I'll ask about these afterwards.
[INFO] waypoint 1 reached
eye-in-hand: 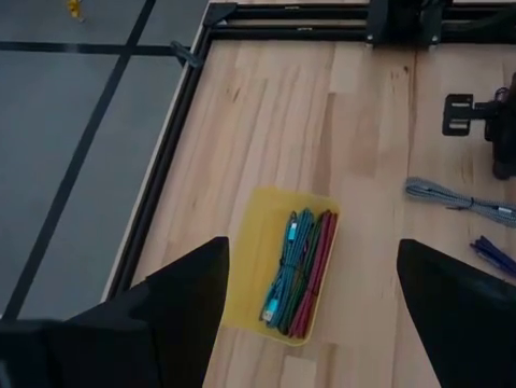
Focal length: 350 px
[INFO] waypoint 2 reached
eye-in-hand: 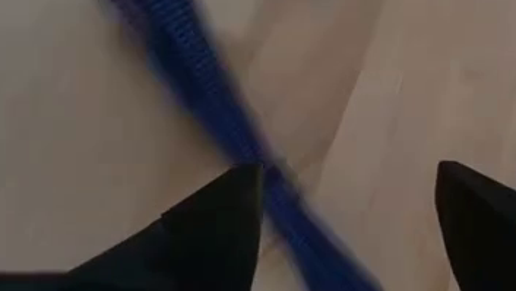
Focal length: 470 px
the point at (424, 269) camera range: 22.7 cm
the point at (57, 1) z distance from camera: 14.8 cm
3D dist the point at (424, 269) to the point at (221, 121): 13.1 cm
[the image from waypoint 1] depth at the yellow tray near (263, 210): 53.9 cm
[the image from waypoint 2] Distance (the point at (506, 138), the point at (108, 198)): 20.0 cm
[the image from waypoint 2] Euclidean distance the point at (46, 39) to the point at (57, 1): 1.3 cm
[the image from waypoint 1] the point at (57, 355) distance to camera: 3.9 cm
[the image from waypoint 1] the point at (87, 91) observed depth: 202.8 cm
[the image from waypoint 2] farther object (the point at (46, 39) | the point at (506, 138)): the point at (506, 138)
